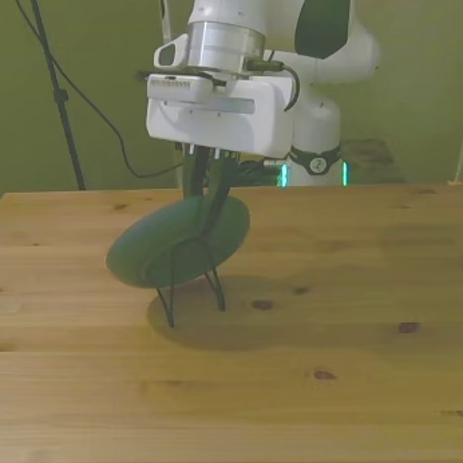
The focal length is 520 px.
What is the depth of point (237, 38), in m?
0.53
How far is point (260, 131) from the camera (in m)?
0.52
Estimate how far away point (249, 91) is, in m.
0.53
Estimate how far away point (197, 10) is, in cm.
54.2
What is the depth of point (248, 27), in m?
0.53
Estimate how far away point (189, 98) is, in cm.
59.0
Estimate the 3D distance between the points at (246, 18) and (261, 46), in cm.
3.4
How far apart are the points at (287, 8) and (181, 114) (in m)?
0.17
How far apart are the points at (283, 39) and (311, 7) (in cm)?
4.9
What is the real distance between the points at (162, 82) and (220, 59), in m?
0.10
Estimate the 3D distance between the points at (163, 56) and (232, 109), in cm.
11.2
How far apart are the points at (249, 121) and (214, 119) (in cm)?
4.9
